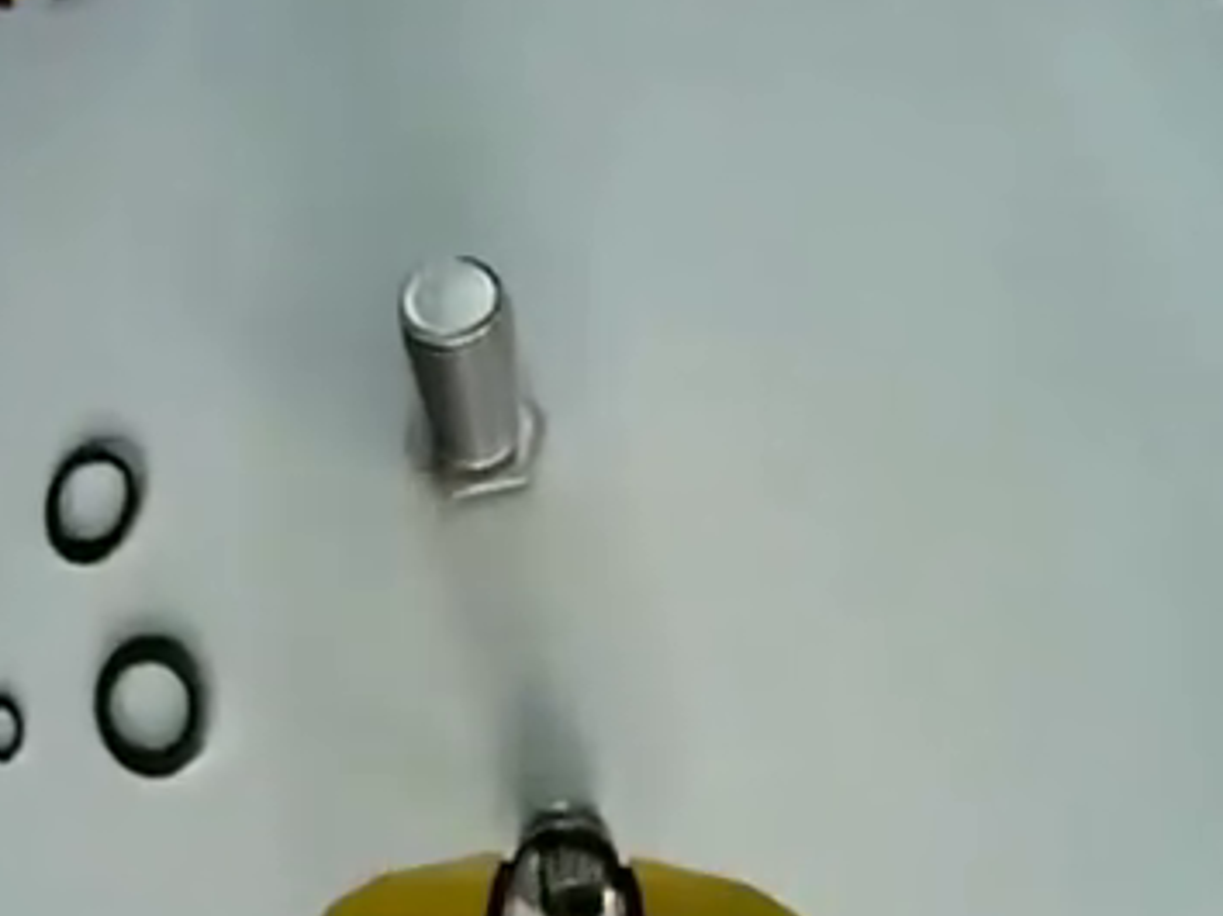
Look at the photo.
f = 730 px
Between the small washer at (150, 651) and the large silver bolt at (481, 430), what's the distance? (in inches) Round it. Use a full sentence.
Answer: The actual distance between the small washer at (150, 651) and the large silver bolt at (481, 430) is close to 4in.
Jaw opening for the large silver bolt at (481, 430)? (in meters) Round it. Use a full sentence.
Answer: The physical width of the large silver bolt at (481, 430) comes out to 0.02m.
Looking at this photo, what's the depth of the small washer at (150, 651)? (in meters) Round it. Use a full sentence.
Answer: Seen from the camera, the small washer at (150, 651) lies at a depth of 0.16m.
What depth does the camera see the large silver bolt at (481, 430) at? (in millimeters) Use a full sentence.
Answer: The distance between the lens and the large silver bolt at (481, 430) is 148mm.
